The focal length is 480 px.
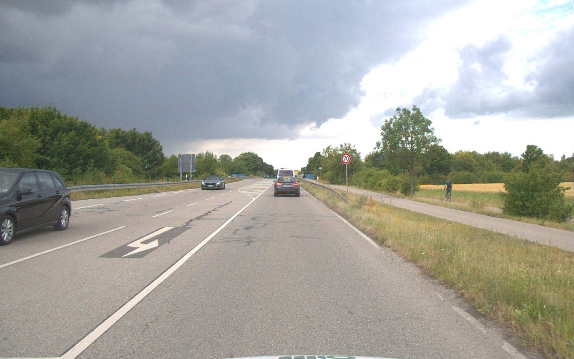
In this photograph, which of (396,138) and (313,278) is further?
(396,138)

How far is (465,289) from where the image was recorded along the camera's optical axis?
245 inches

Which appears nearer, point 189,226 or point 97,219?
point 189,226

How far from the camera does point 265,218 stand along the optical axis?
55.5 feet

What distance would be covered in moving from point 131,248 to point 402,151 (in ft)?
97.3

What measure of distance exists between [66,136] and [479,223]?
34.8 meters

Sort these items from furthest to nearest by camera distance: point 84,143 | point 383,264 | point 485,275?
point 84,143
point 383,264
point 485,275

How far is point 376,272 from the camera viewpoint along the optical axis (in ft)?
25.3

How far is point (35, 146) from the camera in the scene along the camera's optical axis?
3259 centimetres

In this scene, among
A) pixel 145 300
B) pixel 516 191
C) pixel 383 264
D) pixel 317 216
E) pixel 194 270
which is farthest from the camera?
pixel 516 191

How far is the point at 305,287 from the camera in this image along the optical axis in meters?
6.63

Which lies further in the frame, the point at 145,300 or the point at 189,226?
the point at 189,226

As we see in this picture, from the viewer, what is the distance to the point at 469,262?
24.7 ft

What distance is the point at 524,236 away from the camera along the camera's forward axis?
12355mm

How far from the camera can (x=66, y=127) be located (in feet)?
133

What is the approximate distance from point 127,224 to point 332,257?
7.71m

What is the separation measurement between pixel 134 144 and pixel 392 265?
68209 millimetres

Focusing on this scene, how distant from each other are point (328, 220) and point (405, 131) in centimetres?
2431

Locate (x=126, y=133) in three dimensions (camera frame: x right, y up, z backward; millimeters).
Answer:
(-24286, 5978, -70998)

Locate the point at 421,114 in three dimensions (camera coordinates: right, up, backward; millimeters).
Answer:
(10236, 4629, -37892)

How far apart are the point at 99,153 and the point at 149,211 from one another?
2547 cm

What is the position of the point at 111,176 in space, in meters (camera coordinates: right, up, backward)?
(-16.14, 0.03, -43.26)

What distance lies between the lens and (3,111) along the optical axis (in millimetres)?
41858
